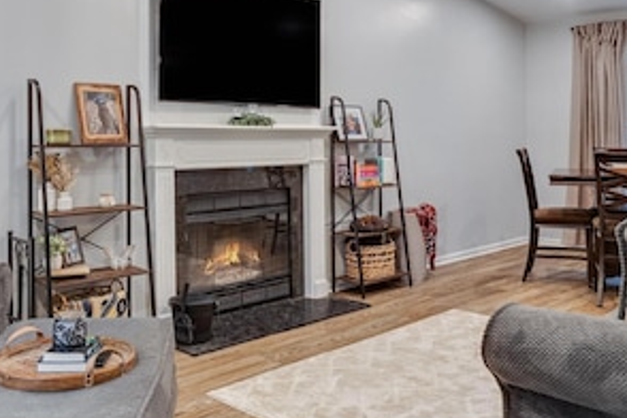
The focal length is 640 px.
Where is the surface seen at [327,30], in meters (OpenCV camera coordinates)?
(0.10, -1.31, 4.60)

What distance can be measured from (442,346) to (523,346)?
1.86m

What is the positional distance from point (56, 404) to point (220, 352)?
1.76 m

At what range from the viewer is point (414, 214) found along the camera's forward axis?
16.3 feet

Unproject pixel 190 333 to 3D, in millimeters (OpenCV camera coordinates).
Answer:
(-669, 663, 3495)

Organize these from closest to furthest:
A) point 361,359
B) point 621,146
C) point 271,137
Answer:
point 361,359 → point 271,137 → point 621,146

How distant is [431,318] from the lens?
13.4ft

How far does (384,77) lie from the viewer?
510 centimetres

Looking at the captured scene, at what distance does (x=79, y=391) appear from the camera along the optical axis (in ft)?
5.91

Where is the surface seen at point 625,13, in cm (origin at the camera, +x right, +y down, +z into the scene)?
(301, -191, 620)

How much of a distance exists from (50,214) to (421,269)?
2871mm

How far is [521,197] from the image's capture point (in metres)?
6.96

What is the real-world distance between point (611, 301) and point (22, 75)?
4.05 m

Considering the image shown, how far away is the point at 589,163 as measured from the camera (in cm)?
644

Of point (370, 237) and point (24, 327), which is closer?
point (24, 327)

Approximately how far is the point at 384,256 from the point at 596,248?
4.94ft

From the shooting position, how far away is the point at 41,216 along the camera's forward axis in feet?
10.6

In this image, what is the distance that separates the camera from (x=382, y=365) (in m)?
3.26

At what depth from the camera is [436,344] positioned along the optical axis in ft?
11.8

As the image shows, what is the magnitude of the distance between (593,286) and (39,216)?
3884 mm

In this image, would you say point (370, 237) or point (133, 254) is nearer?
point (133, 254)

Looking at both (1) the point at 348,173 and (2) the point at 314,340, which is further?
(1) the point at 348,173

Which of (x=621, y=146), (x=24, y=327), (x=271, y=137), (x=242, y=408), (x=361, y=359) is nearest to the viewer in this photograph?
(x=24, y=327)
